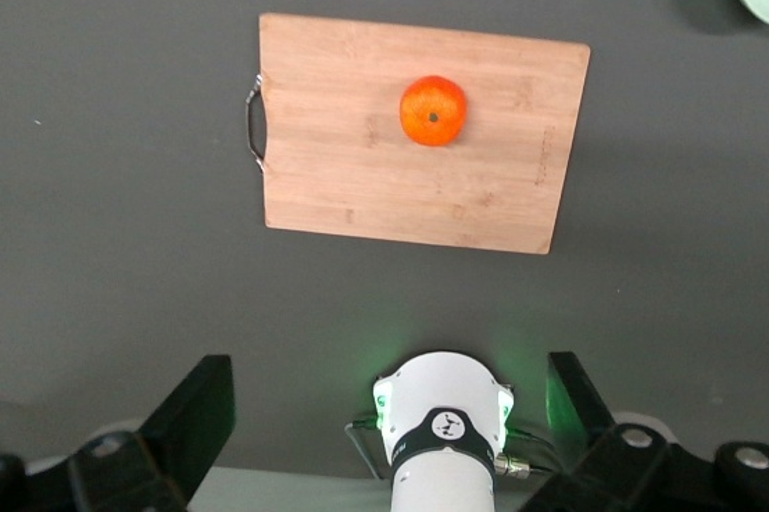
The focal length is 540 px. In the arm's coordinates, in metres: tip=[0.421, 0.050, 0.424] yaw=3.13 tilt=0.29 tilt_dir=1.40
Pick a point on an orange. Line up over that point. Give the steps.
Orange: at (435, 111)
Spot straight below the gripper: (432, 107)
Offset right in the picture ≈ 0.003 m
Offset up in the picture ≈ -0.005 m
Picture right, in the arm's axes = (cos(yaw), sin(yaw)) = (cos(3.13), sin(3.13)) = (-1.000, 0.012)
Picture up, in the arm's axes = (-sin(yaw), cos(yaw)) = (-0.012, -1.000)
Move = offset right · picture right + offset up · picture up = 0.003 · (-1.000, 0.012) + (-0.005) · (-0.012, -1.000) = (-0.003, 0.005) m
New position = tip + move = (0.421, 0.050) + (-0.003, 0.005) = (0.418, 0.055) m
Distance to move = √((-0.003)² + 0.005²) = 0.006 m
Lined up before the move (within 0.02 m)? 0.006 < 0.02, so yes
